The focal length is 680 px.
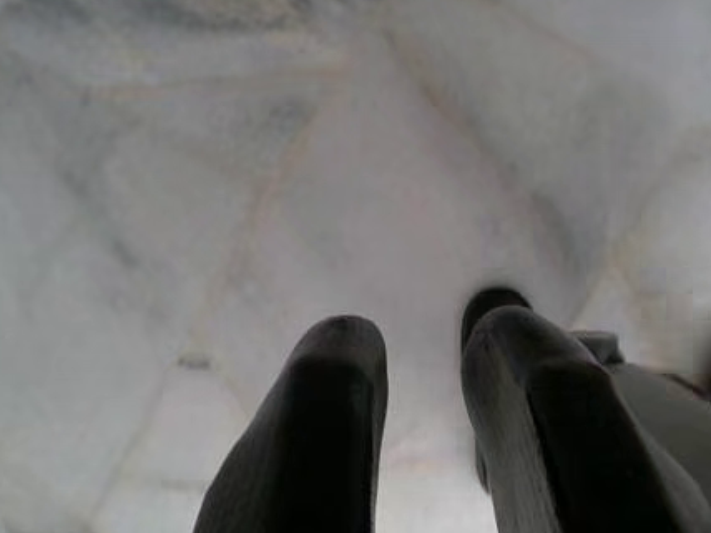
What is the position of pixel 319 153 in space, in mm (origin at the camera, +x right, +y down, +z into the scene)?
(-33, -107, 647)

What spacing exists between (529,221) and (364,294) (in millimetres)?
169

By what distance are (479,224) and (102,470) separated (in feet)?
1.469

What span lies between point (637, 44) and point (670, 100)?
0.060m

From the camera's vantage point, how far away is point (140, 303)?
671mm

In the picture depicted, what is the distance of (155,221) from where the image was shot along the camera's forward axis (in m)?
0.667

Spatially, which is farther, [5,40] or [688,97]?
[5,40]

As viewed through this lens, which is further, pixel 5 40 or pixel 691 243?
pixel 5 40

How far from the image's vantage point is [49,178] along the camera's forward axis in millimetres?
680

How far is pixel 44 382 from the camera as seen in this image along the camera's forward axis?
0.686 m

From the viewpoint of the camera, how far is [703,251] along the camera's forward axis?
614 mm

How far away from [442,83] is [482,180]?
98mm

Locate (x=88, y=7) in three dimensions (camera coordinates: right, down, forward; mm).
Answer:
(-258, -251, 672)

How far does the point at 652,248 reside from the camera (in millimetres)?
619

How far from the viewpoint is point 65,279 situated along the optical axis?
0.680 m

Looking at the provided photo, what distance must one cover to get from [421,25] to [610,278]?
296 millimetres

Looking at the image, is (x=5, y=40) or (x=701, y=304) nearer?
(x=701, y=304)

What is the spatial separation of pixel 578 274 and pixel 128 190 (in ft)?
1.443

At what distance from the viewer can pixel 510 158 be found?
2.067ft

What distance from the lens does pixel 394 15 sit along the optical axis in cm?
64.3

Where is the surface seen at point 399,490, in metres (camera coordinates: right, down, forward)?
(0.043, 0.217, 0.645)
